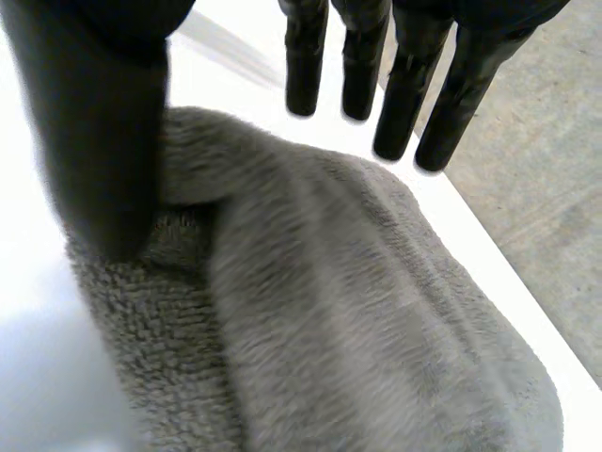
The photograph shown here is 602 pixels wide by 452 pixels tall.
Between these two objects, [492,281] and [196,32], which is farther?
[492,281]

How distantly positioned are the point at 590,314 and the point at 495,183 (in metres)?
0.231

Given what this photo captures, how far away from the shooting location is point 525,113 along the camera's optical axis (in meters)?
0.590

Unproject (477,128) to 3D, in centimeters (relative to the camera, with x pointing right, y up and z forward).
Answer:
(31.3, 16.5, 64.3)

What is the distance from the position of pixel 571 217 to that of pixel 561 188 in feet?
0.150

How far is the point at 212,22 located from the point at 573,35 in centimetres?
54.0

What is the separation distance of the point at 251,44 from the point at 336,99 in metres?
0.138

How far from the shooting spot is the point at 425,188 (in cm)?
53.3

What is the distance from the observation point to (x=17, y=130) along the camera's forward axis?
0.174 metres

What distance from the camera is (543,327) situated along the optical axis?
0.494 metres

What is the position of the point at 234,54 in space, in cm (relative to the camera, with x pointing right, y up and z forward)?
(-6.4, 17.1, 37.4)

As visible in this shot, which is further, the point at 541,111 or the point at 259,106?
the point at 541,111

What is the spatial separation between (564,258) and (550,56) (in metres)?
0.314

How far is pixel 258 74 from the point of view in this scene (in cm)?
38.2

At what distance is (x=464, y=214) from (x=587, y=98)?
236mm

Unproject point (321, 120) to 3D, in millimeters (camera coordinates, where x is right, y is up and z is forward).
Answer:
(26, 116, 418)

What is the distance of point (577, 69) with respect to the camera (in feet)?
1.795

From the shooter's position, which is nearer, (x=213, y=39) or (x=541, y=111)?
(x=213, y=39)

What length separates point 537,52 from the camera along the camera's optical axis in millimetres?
587

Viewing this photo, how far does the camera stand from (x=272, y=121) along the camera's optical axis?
34.6cm

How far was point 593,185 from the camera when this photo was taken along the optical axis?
518mm
